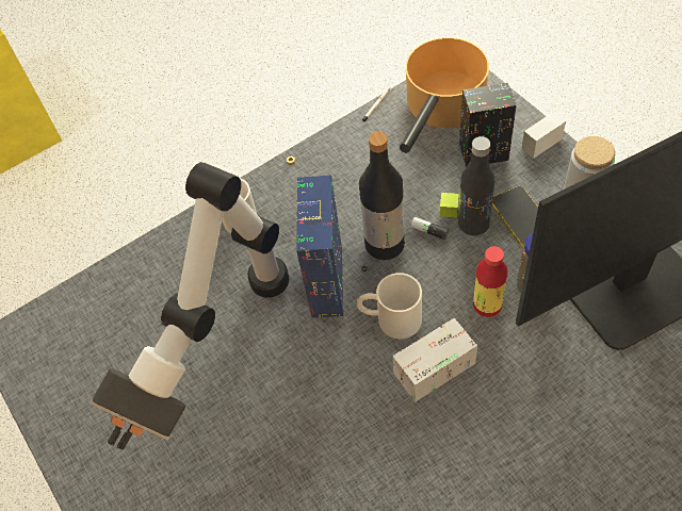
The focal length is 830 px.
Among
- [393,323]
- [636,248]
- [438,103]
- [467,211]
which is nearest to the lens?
[636,248]

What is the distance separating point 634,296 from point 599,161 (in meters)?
0.247

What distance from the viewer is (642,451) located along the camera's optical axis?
4.321ft

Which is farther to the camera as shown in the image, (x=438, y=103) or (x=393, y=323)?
(x=438, y=103)

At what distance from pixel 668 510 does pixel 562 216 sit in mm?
514

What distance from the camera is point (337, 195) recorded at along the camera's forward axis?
5.410 feet

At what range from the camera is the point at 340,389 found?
1.419 m

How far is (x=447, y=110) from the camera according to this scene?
5.502 feet

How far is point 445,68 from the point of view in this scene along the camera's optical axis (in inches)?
70.95

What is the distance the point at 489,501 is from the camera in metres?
1.293

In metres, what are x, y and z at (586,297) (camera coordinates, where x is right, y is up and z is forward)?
(0.436, -0.075, 1.466)

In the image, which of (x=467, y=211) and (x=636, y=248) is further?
(x=467, y=211)

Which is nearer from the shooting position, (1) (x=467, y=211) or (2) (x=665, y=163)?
(2) (x=665, y=163)

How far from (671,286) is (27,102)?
7.025 ft

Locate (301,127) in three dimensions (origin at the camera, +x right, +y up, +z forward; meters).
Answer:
(-0.139, 0.448, 2.881)

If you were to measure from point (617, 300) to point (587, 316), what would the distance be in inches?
2.51

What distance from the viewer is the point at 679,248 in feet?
4.978

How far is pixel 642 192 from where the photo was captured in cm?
116.7

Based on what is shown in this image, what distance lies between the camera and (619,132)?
2752 mm

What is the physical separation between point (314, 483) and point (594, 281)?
557 mm

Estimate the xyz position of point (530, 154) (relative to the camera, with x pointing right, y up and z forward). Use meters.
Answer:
(0.380, 0.202, 1.660)

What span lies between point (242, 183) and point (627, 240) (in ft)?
2.321

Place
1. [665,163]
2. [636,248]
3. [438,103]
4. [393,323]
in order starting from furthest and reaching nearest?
1. [438,103]
2. [393,323]
3. [636,248]
4. [665,163]
